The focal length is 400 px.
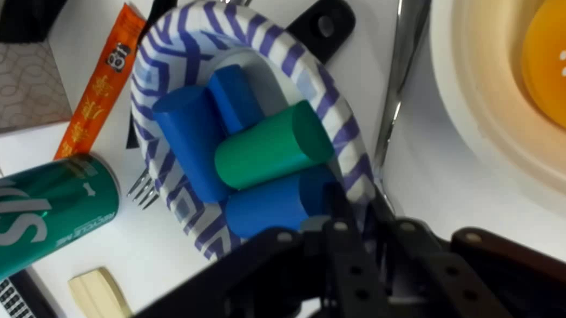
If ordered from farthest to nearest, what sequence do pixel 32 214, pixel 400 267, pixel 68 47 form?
1. pixel 68 47
2. pixel 32 214
3. pixel 400 267

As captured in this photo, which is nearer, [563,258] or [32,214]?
[563,258]

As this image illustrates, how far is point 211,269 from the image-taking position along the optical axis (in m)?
0.104

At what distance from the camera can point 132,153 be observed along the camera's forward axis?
32.2 cm

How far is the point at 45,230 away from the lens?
0.278m

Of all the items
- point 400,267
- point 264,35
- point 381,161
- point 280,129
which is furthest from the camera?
point 381,161

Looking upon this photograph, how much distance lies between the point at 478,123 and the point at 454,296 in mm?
116

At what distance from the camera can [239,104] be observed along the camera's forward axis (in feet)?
0.694

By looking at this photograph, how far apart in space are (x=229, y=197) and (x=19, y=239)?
152mm

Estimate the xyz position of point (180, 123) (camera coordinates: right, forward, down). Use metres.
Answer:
(-0.054, 0.210, -0.019)

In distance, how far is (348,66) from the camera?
0.231m

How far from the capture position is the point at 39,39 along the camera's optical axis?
31.0 cm

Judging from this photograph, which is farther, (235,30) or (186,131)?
(186,131)

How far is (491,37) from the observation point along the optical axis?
0.609 ft

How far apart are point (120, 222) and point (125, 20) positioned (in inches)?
6.90

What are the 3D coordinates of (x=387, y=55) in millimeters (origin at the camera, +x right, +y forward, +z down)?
(57, 220, -57)

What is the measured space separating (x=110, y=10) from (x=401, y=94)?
0.710 ft

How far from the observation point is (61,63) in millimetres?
327

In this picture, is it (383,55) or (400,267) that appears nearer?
(400,267)

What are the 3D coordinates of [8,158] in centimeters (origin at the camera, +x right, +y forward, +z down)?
(-27.6, 39.6, -0.1)

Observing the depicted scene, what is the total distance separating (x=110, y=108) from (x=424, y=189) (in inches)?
9.51

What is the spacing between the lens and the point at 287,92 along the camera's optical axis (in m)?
0.230

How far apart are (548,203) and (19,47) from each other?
0.358m
